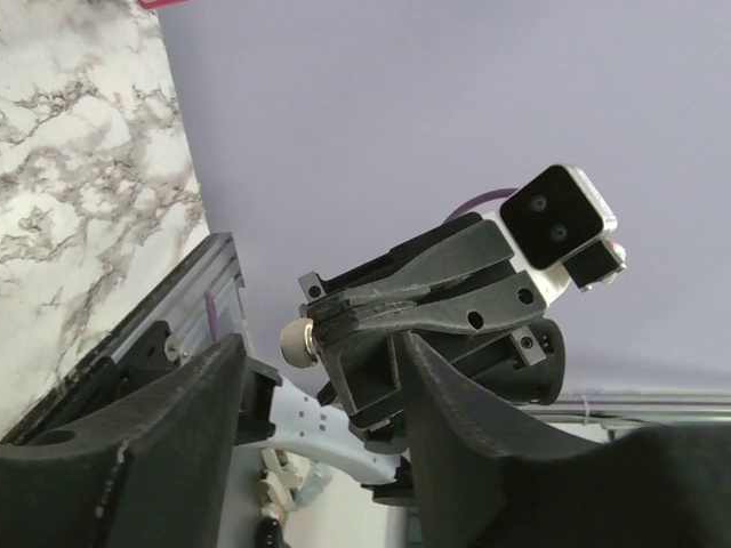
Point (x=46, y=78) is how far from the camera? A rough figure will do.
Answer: 382 mm
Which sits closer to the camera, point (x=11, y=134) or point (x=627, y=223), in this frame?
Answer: Point (x=11, y=134)
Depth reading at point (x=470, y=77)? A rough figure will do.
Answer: 578 mm
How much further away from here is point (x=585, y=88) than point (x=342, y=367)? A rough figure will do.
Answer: 389 mm
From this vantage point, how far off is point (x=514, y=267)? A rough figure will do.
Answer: 248 mm
